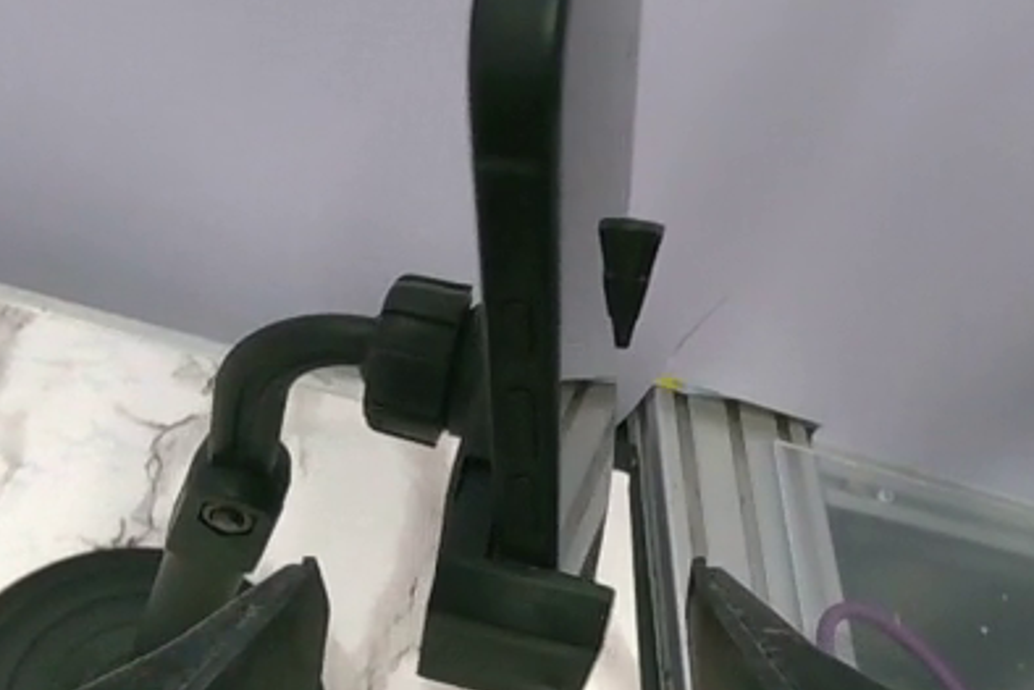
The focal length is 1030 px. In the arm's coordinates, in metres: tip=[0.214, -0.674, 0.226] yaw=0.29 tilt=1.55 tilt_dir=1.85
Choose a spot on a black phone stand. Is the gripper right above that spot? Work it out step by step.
Black phone stand: at (515, 609)
Where the gripper would land: (503, 593)
Gap right in the picture ≈ -0.003 m
Gap up in the picture ≈ -0.011 m
Picture right, in the arm's axes = (cos(yaw), sin(yaw)) = (cos(0.29), sin(0.29)) = (0.958, 0.286)
Picture up, in the arm's axes = (-sin(yaw), cos(yaw)) = (-0.286, 0.958)
Move = gap right × picture right + gap up × picture up = -0.003 × (0.958, 0.286) + (-0.011) × (-0.286, 0.958) = (0.000, -0.011) m
Target = tip + move = (0.214, -0.674) + (0.000, -0.011) = (0.214, -0.685) m
Length of the move = √(0.000² + (-0.011)²) = 0.011 m
Lined up (within 0.02 m)? 0.011 < 0.02, so yes
